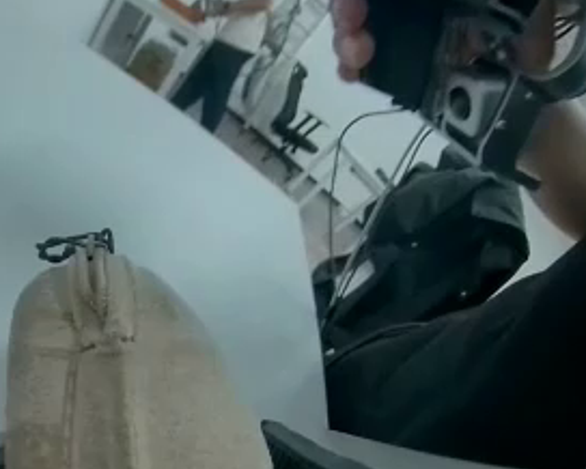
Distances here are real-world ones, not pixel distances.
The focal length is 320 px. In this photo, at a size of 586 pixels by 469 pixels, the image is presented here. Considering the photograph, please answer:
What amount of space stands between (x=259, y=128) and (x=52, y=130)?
11.364 feet

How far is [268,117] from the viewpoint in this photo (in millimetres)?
3499

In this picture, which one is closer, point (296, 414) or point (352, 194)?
point (296, 414)

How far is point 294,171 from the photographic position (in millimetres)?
3781

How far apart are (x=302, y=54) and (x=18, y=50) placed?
3.914 m

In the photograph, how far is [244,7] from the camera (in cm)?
187.6

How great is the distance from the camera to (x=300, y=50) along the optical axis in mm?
3678

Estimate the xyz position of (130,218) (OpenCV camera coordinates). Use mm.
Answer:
(-118, -14, 223)

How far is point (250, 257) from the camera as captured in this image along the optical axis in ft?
1.069

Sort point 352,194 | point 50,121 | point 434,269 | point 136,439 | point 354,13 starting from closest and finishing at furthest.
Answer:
1. point 136,439
2. point 354,13
3. point 50,121
4. point 434,269
5. point 352,194

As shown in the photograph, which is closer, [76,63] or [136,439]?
[136,439]

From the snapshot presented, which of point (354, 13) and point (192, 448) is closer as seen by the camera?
point (192, 448)

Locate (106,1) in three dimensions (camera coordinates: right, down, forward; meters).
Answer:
(-0.962, -1.471, 1.543)

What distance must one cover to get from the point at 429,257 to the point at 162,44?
10.152 feet

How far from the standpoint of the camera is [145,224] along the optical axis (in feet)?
0.761

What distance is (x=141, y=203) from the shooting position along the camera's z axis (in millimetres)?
246

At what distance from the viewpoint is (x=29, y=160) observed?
0.176 metres

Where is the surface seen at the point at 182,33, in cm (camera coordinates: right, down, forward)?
(-56.5, -123.6, 176.1)

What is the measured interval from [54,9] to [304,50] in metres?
3.023

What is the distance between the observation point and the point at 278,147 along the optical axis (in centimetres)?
367.5

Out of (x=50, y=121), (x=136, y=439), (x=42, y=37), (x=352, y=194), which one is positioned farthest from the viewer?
(x=352, y=194)

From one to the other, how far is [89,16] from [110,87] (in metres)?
1.793

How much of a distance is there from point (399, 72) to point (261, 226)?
262 mm
